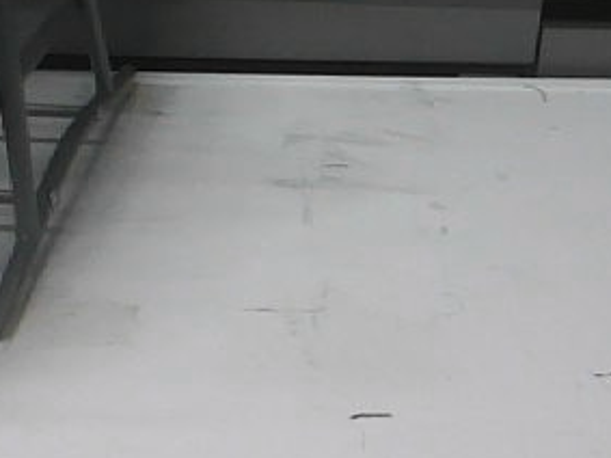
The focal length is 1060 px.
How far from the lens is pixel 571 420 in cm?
38.3

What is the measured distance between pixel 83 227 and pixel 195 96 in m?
0.167

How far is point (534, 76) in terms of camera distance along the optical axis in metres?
0.693

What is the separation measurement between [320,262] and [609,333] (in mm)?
132

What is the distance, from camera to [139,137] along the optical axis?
1.979 ft

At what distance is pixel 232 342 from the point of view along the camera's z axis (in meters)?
0.427

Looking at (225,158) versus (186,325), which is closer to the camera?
(186,325)

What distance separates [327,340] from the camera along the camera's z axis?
16.86 inches

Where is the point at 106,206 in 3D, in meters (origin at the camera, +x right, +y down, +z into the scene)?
(-0.098, -0.011, 0.532)

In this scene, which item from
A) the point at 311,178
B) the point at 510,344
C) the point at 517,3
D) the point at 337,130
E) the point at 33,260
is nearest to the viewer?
the point at 510,344

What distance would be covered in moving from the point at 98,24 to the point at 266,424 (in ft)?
0.949

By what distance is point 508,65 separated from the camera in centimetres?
68.4

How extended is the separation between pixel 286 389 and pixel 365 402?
3.1 centimetres

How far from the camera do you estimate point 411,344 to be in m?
0.427

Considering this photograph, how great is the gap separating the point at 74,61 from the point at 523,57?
0.907ft

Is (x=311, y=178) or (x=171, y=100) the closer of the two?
(x=311, y=178)

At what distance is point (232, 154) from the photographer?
0.584 meters

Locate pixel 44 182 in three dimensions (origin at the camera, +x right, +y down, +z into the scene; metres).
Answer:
(-0.122, -0.021, 0.502)

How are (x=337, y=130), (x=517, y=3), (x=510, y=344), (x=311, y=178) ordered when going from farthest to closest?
(x=517, y=3) > (x=337, y=130) > (x=311, y=178) > (x=510, y=344)

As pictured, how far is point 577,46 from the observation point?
26.51 inches

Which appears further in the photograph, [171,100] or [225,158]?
[171,100]

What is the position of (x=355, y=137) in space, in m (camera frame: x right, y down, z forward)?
(0.028, -0.051, 0.604)

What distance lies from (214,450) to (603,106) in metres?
0.377
